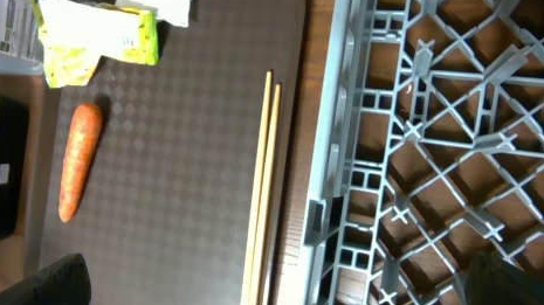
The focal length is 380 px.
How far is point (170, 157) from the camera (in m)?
0.391
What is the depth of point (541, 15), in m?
0.291
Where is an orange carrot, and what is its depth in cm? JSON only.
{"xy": [87, 125], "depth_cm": 39.5}
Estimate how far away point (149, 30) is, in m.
0.370
